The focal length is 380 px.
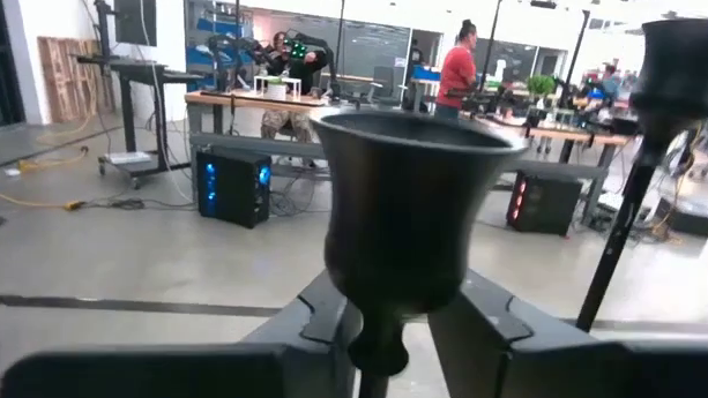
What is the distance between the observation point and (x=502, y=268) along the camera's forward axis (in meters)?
2.554

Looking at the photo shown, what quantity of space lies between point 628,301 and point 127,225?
3295 mm

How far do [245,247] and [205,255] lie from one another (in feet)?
0.835

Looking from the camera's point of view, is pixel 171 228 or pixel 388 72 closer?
pixel 171 228

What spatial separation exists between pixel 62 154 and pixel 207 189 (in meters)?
2.022

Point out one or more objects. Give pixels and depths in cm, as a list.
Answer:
- taller holder [668, 70]: 11.2 cm

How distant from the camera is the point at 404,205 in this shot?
0.061 metres

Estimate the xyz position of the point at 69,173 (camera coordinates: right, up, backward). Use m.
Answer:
(-2.414, 0.215, -3.204)

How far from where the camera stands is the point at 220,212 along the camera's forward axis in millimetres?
2730

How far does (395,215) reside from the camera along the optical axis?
62 millimetres

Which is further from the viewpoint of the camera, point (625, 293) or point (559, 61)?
point (559, 61)

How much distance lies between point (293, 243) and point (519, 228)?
194.2 centimetres

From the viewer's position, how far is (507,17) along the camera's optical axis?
4040 millimetres

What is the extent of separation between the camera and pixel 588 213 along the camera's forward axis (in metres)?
3.369

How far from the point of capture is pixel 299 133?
298.9 cm

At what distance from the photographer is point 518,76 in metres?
4.268

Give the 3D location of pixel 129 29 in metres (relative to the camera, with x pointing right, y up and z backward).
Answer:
(-1.722, 1.304, -2.885)

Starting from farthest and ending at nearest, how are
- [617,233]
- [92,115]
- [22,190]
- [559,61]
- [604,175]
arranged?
[92,115], [559,61], [604,175], [22,190], [617,233]
